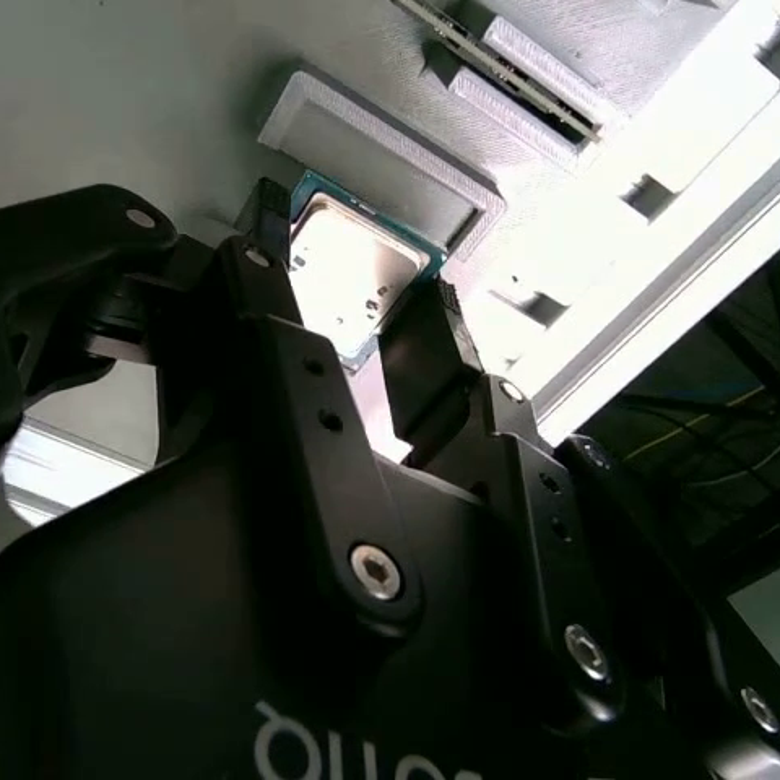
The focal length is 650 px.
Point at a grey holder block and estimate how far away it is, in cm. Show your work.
Location: (324, 125)
Endpoints: (280, 100), (488, 231)
Apparent span = √((488 - 280)² + (231 - 100)²) = 246 px
True span ≈ 5.7 cm
Depth = focal length · true span / apparent span = 650 · 5.7 / 246 = 15.1 cm
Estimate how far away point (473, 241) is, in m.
0.16
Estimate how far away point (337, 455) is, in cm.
8.0
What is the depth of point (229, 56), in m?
0.14
